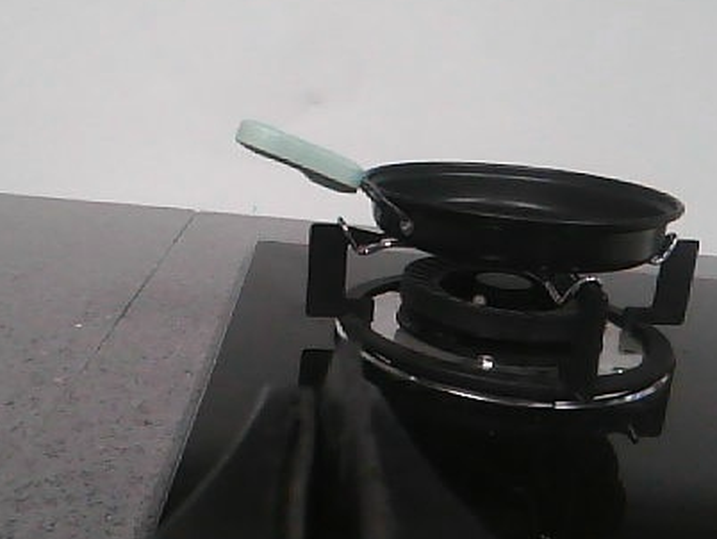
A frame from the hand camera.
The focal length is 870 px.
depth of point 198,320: 49.2 cm.
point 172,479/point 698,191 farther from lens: Point 698,191.
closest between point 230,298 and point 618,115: Point 230,298.
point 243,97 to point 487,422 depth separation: 32.1 cm.
